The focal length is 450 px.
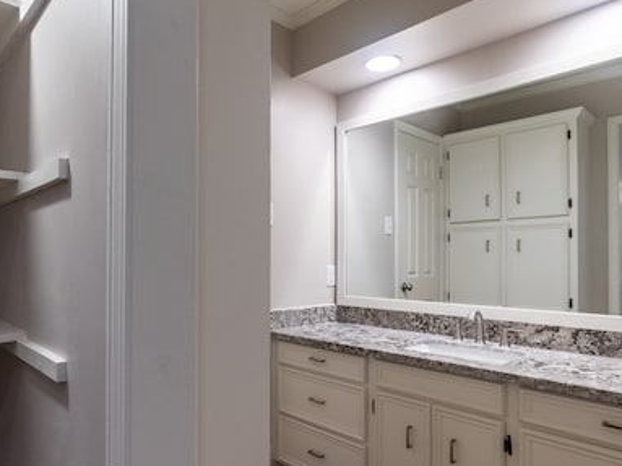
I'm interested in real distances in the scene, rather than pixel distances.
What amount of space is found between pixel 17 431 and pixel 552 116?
8.54ft

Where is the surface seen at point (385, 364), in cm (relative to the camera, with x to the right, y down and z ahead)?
(34, 62, 209)

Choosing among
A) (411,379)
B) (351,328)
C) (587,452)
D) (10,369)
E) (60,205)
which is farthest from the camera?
(351,328)

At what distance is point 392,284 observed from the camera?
2.78 m

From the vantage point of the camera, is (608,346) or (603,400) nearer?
(603,400)

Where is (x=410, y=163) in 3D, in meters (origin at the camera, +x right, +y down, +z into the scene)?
(0.58, -0.41, 2.82)

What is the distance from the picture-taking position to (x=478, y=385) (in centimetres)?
180

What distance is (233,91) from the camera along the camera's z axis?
3.25 feet

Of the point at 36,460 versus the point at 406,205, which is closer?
the point at 36,460

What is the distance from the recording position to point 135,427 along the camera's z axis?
2.50ft

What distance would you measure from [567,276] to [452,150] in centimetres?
89

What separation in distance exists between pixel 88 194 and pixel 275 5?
2.13 metres

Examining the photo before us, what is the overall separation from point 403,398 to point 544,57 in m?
1.70

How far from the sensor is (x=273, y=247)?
2.58 metres

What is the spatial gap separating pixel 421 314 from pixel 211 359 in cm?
188

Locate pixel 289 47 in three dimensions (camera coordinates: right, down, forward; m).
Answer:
(-0.15, -1.12, 2.80)

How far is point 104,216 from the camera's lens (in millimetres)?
841

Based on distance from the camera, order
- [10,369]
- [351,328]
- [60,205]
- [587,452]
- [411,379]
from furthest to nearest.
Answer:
[351,328] > [411,379] > [587,452] > [10,369] > [60,205]

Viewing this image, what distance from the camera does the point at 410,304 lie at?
2.65 metres

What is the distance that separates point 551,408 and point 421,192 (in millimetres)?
1442

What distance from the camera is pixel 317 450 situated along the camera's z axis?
2341 mm

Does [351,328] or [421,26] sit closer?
[421,26]

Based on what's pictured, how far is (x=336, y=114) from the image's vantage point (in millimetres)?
3095
